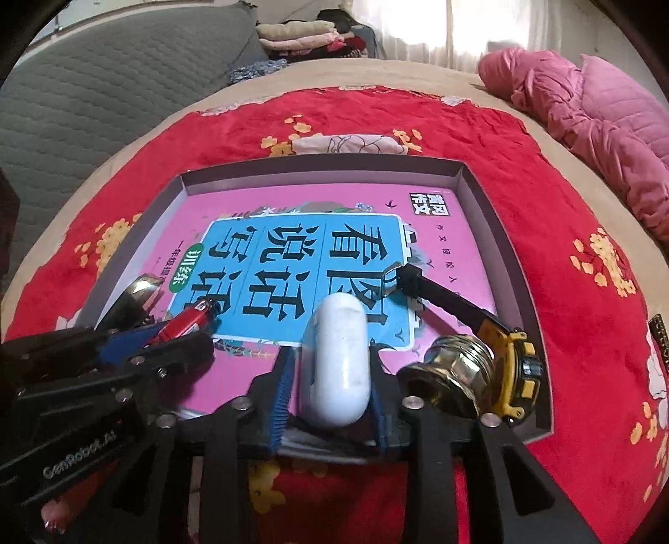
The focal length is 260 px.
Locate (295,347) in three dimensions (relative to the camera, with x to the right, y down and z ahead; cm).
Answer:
(-1.9, 3.3, 13.9)

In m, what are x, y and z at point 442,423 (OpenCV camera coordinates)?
(0.035, 0.043, 0.067)

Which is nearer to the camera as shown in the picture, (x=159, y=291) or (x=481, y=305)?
(x=481, y=305)

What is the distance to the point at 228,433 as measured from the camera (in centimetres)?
6.4

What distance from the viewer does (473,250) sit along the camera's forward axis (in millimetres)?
168

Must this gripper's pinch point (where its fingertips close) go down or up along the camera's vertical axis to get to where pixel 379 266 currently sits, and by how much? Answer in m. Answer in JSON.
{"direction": "up", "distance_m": 0.050}

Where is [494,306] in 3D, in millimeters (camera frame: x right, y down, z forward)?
(105, 12, 139)

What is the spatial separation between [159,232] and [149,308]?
96 mm

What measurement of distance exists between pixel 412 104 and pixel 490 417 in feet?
1.656

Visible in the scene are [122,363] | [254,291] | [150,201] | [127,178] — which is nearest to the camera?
[122,363]

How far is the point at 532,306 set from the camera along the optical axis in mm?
106

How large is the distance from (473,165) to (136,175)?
522 millimetres

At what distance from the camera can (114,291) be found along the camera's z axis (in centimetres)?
16.6

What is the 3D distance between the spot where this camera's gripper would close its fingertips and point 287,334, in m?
0.030

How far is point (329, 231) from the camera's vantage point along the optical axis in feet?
0.628

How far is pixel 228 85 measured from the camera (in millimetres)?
913

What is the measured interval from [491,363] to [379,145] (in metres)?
0.258

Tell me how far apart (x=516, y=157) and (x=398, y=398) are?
0.379 m

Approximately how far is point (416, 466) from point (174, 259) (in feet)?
0.728

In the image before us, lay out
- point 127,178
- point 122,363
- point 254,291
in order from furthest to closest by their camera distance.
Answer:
point 127,178, point 254,291, point 122,363

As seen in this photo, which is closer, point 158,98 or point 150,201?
point 150,201

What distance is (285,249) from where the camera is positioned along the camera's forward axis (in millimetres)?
184

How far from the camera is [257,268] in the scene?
175 millimetres

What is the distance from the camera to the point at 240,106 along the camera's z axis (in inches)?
18.33

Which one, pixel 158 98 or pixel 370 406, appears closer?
pixel 370 406

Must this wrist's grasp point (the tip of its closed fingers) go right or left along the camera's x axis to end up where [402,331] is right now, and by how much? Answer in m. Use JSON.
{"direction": "right", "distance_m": 0.039}

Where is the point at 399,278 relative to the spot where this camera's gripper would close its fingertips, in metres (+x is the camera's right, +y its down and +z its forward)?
(0.039, -0.042, 0.017)
